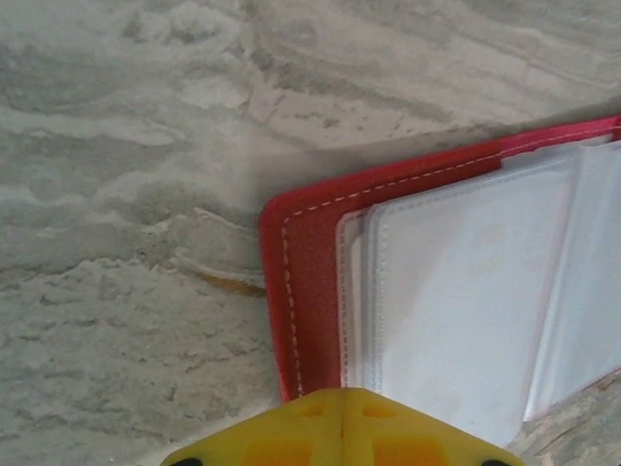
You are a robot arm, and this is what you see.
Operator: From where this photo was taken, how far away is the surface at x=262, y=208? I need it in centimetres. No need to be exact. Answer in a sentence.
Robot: From where the picture was taken, the surface at x=262, y=208 is about 8 centimetres away.
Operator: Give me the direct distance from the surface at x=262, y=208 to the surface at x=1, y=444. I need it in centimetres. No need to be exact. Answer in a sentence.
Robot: The distance from the surface at x=262, y=208 to the surface at x=1, y=444 is 6 centimetres.
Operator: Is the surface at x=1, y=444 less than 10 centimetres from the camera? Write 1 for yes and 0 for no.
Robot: 1
